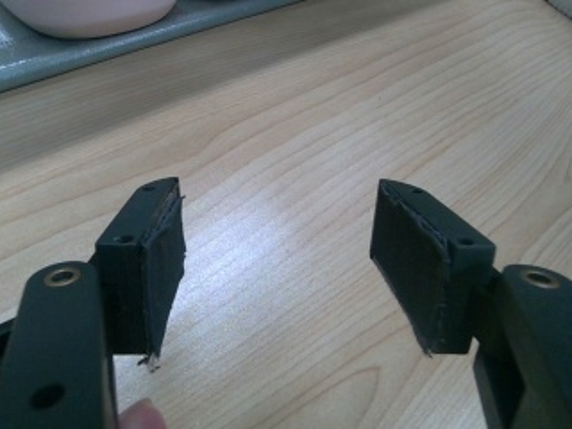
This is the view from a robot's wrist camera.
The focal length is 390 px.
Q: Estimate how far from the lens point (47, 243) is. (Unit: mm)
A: 144 mm
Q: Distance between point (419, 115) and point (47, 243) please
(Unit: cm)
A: 21.1 cm
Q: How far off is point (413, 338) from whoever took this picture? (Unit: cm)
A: 16.5 cm
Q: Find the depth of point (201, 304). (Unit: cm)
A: 14.9 cm
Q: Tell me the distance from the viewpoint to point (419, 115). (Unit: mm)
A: 241 mm
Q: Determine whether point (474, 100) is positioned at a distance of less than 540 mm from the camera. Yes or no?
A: yes
